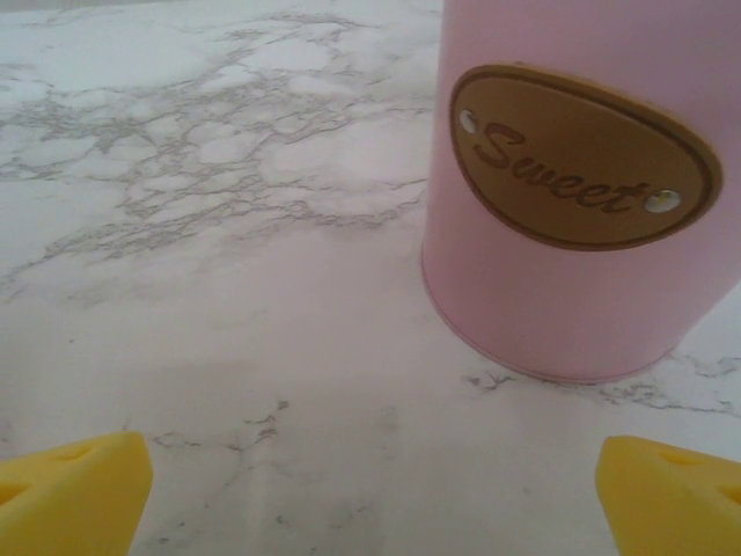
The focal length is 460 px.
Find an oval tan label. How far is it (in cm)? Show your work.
Position in the image: (580, 167)
Endpoints: (451, 124), (706, 209)
Size in the image = sqrt((706 - 451)**2 + (209 - 124)**2) = 269 px
Real size ~ 5.8 cm
Distance = focal length * real size / size in the image = 460 * 5.8 / 269 = 9.9 cm
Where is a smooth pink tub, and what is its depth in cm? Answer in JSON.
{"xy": [567, 313], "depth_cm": 12.5}
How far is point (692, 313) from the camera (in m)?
0.127
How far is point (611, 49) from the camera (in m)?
0.074
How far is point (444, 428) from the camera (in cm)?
14.9
